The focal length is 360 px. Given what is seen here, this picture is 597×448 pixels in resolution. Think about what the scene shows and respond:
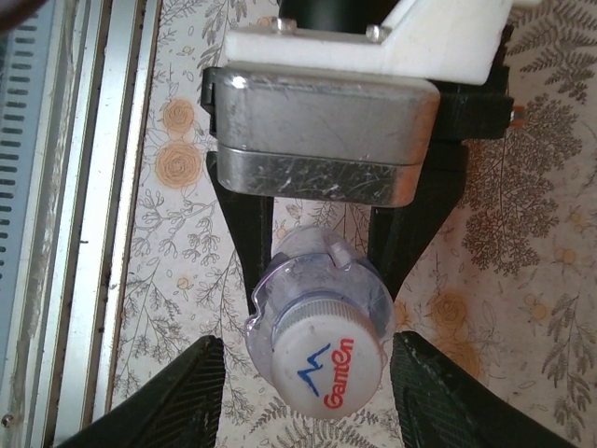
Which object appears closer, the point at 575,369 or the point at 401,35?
the point at 401,35

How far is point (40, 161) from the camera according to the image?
300 mm

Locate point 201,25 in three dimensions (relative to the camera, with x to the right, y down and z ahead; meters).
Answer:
(-0.083, -0.169, 0.302)

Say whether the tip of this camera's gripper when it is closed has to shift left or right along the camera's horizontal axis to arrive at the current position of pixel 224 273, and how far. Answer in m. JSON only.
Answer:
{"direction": "left", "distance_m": 0.062}

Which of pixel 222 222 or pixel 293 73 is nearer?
pixel 293 73

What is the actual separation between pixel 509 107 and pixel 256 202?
0.274ft

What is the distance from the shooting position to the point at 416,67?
0.069 m

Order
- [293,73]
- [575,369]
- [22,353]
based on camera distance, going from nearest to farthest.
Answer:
[293,73], [575,369], [22,353]

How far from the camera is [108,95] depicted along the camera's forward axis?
0.301 m

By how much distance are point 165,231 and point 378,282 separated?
0.213m

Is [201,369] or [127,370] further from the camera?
[127,370]

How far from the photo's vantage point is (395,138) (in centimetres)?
6.5

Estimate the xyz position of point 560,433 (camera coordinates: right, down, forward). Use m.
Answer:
(0.192, 0.152, 0.266)

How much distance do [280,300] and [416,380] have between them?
0.185 ft

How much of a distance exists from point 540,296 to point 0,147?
45.3 cm

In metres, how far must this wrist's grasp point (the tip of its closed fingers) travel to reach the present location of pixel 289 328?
0.007

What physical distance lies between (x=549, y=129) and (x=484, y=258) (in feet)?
0.368

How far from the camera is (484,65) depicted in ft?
0.222

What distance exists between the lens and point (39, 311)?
0.294m

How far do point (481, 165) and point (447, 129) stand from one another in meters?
0.236

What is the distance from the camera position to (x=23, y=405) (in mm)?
289

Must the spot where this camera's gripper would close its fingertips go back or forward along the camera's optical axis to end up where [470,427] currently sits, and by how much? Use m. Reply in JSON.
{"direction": "back", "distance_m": 0.043}

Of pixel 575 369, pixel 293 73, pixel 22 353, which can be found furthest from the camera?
pixel 22 353

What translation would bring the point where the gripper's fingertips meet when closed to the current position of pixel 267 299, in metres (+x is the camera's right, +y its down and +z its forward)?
(-0.014, -0.007, 0.033)

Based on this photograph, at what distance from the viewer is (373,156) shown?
66mm

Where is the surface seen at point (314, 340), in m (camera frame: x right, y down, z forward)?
(0.004, 0.030, 0.098)

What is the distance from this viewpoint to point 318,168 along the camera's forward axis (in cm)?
6.8
